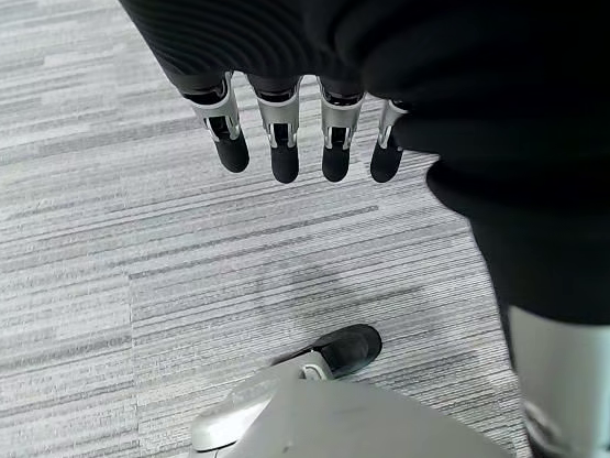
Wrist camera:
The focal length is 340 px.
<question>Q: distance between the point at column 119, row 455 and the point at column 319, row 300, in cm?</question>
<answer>39.1</answer>
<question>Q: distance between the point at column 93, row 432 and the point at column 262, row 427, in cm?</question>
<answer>54.1</answer>
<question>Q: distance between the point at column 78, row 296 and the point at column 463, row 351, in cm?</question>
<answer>67.0</answer>
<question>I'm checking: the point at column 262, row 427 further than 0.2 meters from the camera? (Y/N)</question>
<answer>N</answer>
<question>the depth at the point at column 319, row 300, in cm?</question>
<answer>60.1</answer>
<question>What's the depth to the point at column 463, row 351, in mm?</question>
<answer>571</answer>
